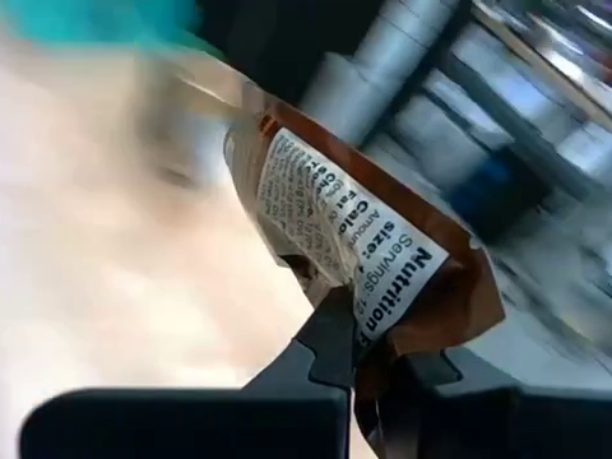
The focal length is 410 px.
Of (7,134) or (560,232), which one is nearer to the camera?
(7,134)

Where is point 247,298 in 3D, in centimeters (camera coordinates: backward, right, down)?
(-36.9, -5.1, 6.2)

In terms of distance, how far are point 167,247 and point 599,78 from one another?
8.649ft

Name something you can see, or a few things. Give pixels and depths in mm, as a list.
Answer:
- flat brown-orange packet [356, 242]: 94 mm

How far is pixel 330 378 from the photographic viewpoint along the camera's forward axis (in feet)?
0.200

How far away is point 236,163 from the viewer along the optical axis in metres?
0.130

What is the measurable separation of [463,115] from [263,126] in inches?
97.90

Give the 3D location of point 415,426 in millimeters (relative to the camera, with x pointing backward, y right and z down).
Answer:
(-65, 17, 31)

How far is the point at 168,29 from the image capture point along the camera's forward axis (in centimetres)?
53.2

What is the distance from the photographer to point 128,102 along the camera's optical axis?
0.456 meters

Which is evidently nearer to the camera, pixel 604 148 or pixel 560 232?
pixel 604 148

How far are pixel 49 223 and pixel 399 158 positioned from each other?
2.403m

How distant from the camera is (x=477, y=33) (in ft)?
7.483

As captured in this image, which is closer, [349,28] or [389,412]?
[389,412]

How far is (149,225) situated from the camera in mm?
371

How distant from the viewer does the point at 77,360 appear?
278mm

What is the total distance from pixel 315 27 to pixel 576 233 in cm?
200.1

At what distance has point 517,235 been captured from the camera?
2340 mm
